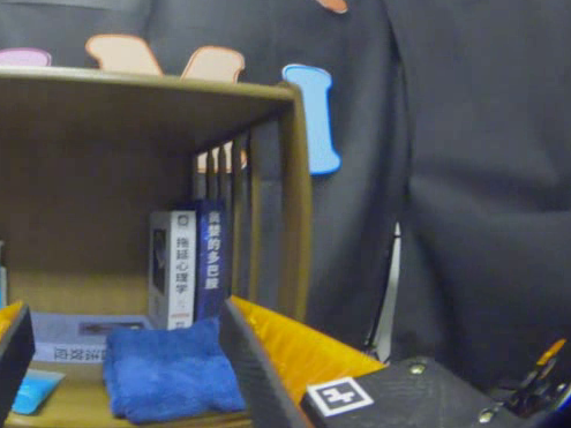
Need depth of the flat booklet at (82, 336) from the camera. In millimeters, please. 499 millimeters from the camera.
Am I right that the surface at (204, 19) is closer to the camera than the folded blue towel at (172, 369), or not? no
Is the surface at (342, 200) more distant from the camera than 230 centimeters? no
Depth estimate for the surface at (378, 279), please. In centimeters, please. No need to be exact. Estimated at 129 centimeters.
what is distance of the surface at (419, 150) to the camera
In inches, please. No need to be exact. It's 48 inches away.
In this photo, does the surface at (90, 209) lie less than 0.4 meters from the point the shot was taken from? no
